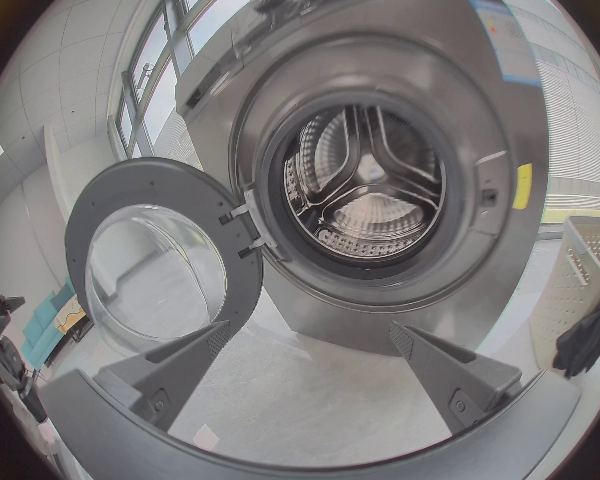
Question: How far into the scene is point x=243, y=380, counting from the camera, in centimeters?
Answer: 47.5 cm

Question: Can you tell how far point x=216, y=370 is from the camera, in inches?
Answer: 20.9 in

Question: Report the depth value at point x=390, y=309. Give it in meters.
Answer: 0.293 m

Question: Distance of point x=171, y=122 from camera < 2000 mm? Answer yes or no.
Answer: yes

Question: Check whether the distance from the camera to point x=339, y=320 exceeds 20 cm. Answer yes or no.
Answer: yes

